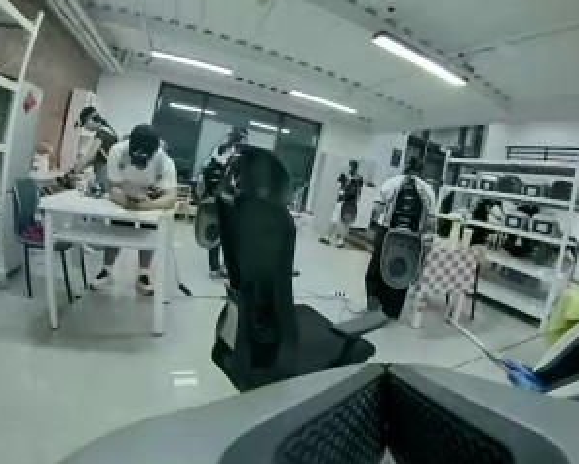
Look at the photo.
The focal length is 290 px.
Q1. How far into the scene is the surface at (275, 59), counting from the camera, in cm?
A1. From the lens, the surface at (275, 59) is about 416.1 centimeters away.

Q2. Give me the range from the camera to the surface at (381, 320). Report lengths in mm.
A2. From where the picture was taken, the surface at (381, 320) is about 1011 millimeters away.

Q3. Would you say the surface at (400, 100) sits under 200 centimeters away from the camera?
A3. Nope.

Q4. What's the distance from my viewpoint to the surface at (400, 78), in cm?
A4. Relative to the camera, the surface at (400, 78) sits at a depth of 380.9 centimeters.

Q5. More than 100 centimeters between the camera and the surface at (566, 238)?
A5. Yep.

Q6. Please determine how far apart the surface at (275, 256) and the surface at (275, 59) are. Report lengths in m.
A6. Going straight from the surface at (275, 256) to the surface at (275, 59) covers 4.245 meters.

